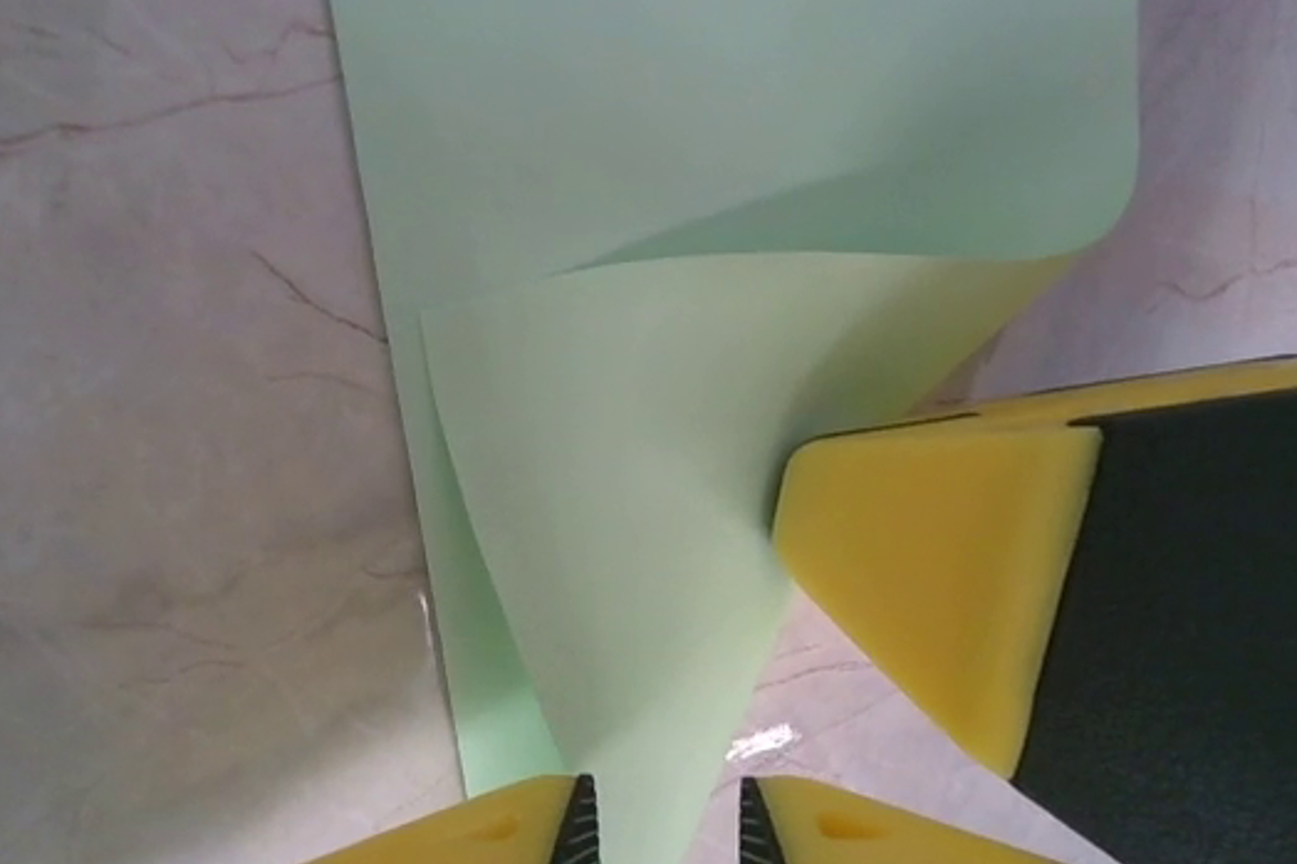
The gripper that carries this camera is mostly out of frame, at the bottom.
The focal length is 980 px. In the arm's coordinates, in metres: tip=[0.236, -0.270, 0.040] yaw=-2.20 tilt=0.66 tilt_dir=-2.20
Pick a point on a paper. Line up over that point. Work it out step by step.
Paper: pixel (723, 82)
Where the gripper would land: (535, 694)
Error right in the picture: about 0.024 m
Error up in the picture: about 0.063 m
Picture right, in the arm's axes = (cos(yaw), sin(yaw)) = (cos(-2.20), sin(-2.20)) = (-0.589, -0.808)
Picture up, in the arm's axes = (-sin(yaw), cos(yaw)) = (0.808, -0.589)
Move = error right * picture right + error up * picture up = 0.024 * (-0.589, -0.808) + 0.063 * (0.808, -0.589) = (0.037, -0.056) m
New position = tip + move = (0.236, -0.270) + (0.037, -0.056) = (0.273, -0.326) m
Distance to move = sqrt(0.037^2 + (-0.056)^2) = 0.067 m
Lined up before the move (within 0.02 m)? 0.067 >= 0.02, so no
